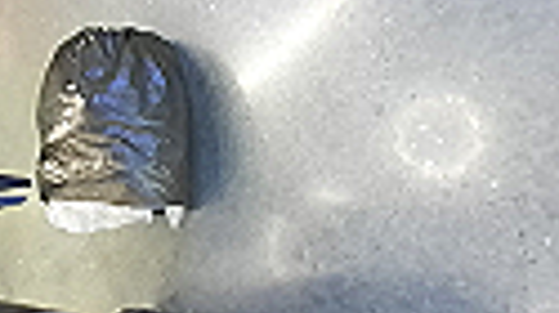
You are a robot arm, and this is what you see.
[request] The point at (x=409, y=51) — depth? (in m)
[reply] about 0.540 m
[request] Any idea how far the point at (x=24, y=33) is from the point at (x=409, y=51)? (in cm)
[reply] about 105.5 cm
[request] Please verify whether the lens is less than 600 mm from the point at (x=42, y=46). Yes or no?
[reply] no
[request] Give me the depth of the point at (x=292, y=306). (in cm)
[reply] about 63.1 cm
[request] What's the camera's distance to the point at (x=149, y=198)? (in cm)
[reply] about 59.2 cm
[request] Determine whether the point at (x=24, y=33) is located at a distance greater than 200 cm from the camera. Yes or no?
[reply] no
